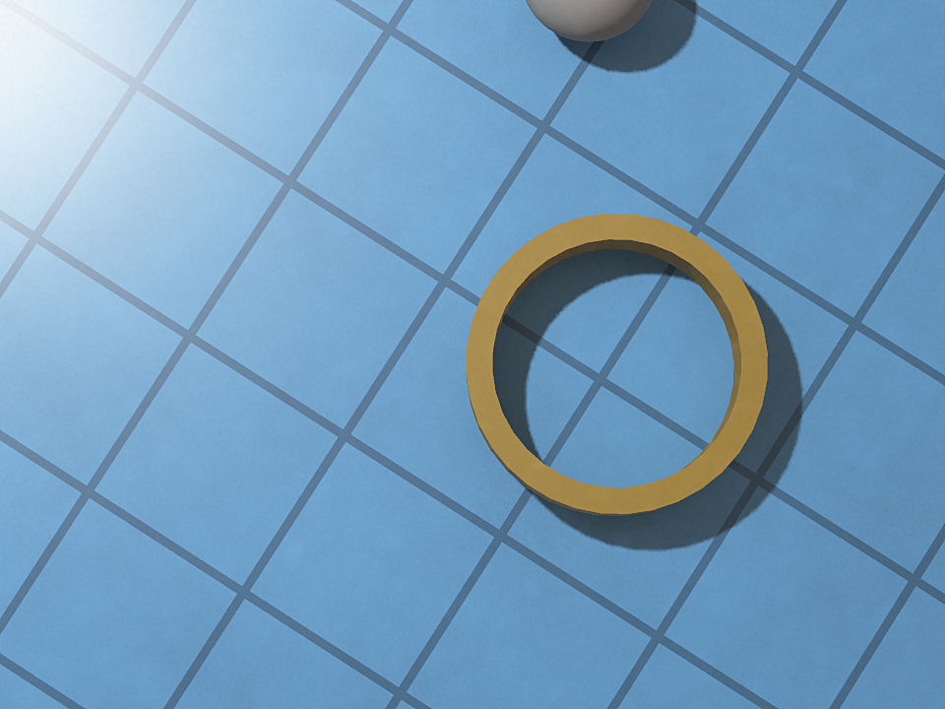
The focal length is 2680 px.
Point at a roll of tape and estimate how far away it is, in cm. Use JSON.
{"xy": [682, 258], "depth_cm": 82.1}
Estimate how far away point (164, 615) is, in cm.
83.6
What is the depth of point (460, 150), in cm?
84.8
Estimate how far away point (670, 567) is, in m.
0.837
